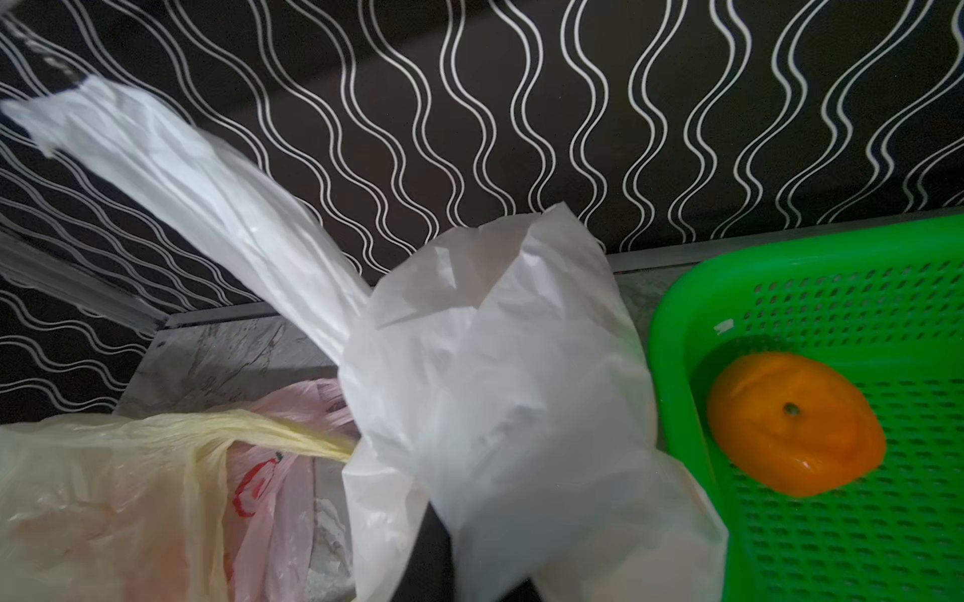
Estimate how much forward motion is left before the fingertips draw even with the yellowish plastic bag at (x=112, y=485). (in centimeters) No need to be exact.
Something like 13 cm.
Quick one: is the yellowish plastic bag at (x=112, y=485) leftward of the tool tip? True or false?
true
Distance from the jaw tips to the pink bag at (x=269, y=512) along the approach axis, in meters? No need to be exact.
About 0.13 m along the axis.
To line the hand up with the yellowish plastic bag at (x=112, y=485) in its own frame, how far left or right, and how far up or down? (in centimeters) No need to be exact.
It's 31 cm left and 19 cm down.
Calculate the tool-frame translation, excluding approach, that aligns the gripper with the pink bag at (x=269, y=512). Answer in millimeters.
Move 182 mm left and 215 mm down.
